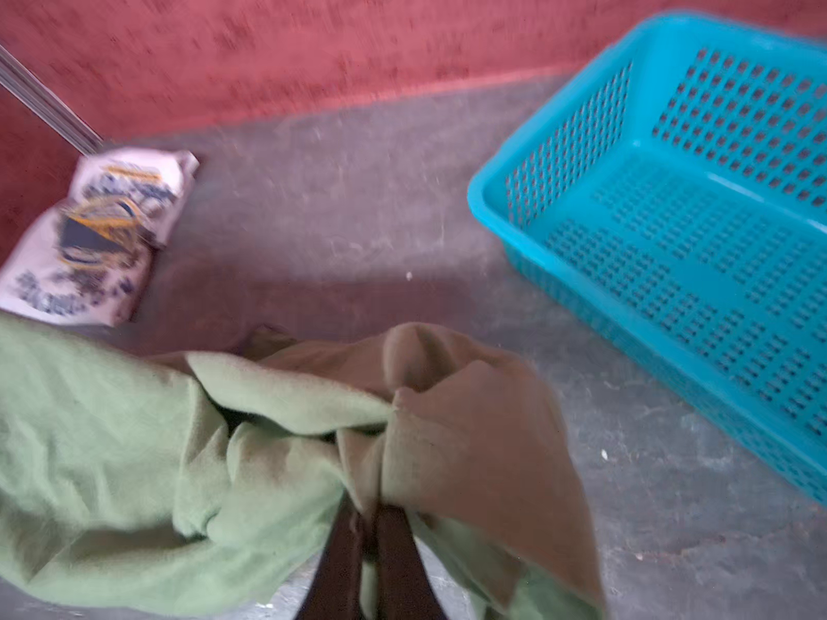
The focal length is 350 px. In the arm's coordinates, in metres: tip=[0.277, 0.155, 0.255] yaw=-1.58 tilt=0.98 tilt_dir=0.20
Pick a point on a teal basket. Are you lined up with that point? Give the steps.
Teal basket: at (672, 199)
Where the gripper would land, going straight down: (445, 499)
Offset right in the picture ≈ 0.254 m
Offset up in the picture ≈ 0.248 m
Picture right, in the arm's axes = (cos(yaw), sin(yaw)) = (cos(-1.58), sin(-1.58)) = (-0.009, -1.000)
Picture up, in the arm's axes = (-sin(yaw), cos(yaw)) = (1.000, -0.009)
Move = offset right × picture right + offset up × picture up = 0.254 × (-0.009, -1.000) + 0.248 × (1.000, -0.009) = (0.246, -0.256) m
New position = tip + move = (0.277, 0.155) + (0.246, -0.256) = (0.523, -0.101) m
Length of the move = √(0.246² + (-0.256)²) = 0.355 m
Lined up (within 0.02 m)? 0.355 ≥ 0.02, so no
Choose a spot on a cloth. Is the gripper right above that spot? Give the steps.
Cloth: at (79, 466)
Where the gripper would land, going straight down: (445, 499)
Offset right in the picture ≈ -0.161 m
Offset up in the picture ≈ 0.015 m
Picture right, in the arm's axes = (cos(yaw), sin(yaw)) = (cos(-1.58), sin(-1.58)) = (-0.009, -1.000)
Picture up, in the arm's axes = (-sin(yaw), cos(yaw)) = (1.000, -0.009)
Move = offset right × picture right + offset up × picture up = -0.161 × (-0.009, -1.000) + 0.015 × (1.000, -0.009) = (0.016, 0.161) m
New position = tip + move = (0.277, 0.155) + (0.016, 0.161) = (0.293, 0.316) m
Length of the move = √(0.016² + 0.161²) = 0.162 m
Lined up (within 0.02 m)? 0.162 ≥ 0.02, so no
